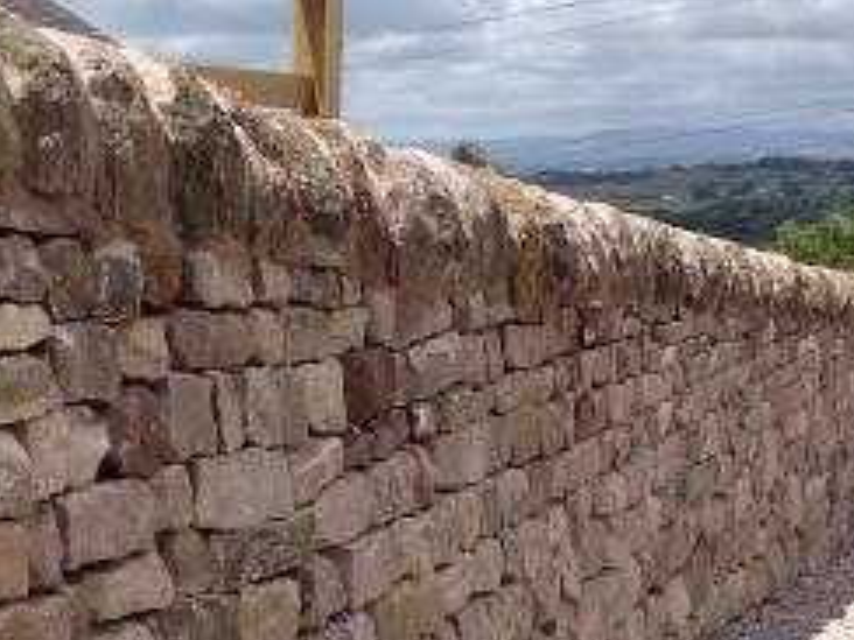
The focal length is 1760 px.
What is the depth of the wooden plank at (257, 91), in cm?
502.7
